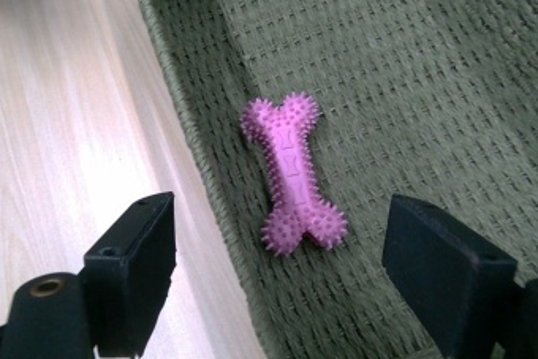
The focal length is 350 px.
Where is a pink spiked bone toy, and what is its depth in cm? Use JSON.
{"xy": [277, 125], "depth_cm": 24.7}
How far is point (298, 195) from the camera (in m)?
0.23
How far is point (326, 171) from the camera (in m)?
0.27
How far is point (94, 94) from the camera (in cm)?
30.7
